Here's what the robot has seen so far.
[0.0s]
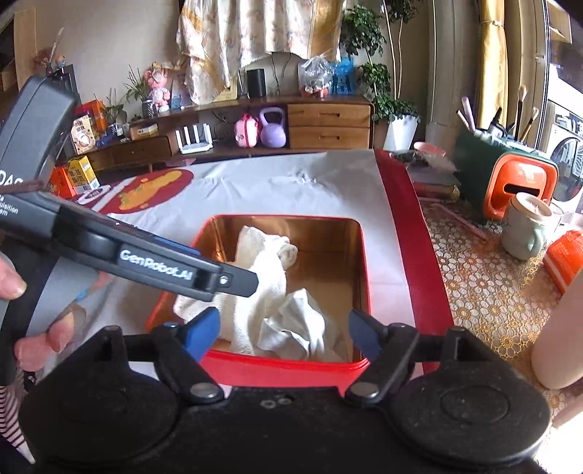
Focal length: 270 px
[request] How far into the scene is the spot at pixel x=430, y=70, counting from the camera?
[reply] 1.22 m.
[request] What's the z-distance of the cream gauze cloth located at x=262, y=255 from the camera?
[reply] 0.25 m.
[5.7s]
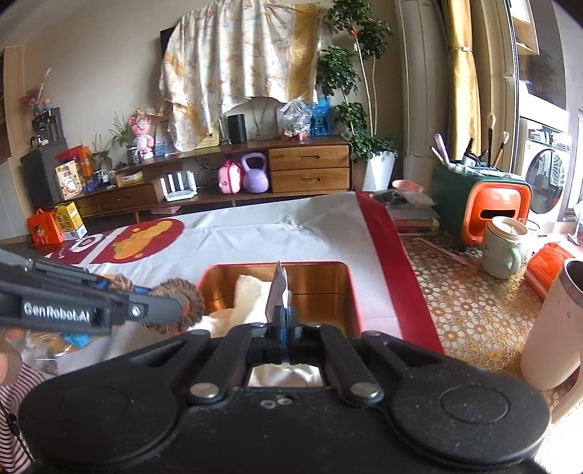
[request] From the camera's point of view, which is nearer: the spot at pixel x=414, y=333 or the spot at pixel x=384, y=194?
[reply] The spot at pixel x=414, y=333.
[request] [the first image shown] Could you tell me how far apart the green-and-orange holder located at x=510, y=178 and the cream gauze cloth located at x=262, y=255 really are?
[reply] 0.41 m.
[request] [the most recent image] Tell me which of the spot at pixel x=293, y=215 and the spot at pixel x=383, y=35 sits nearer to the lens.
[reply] The spot at pixel x=293, y=215.
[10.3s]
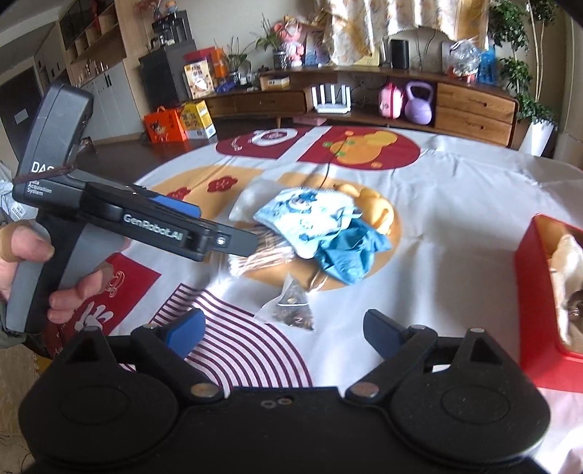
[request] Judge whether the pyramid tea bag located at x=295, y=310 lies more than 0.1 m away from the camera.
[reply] Yes.
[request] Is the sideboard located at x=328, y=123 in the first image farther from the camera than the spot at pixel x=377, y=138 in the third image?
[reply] Yes.
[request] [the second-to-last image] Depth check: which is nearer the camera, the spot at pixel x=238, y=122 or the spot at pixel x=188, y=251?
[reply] The spot at pixel x=188, y=251.
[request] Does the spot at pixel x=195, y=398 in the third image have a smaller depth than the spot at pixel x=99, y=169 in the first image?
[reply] Yes.
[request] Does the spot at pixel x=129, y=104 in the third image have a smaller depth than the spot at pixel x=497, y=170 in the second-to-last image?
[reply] No.
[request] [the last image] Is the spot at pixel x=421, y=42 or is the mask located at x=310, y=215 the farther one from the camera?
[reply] The spot at pixel x=421, y=42.
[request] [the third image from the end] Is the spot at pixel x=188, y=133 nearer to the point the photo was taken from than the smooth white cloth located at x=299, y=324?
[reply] No.
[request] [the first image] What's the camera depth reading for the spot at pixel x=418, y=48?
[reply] 1.21 m.
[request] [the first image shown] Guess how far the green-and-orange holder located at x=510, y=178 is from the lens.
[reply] 0.31 m.
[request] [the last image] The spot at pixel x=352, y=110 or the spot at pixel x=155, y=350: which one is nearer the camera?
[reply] The spot at pixel x=155, y=350.
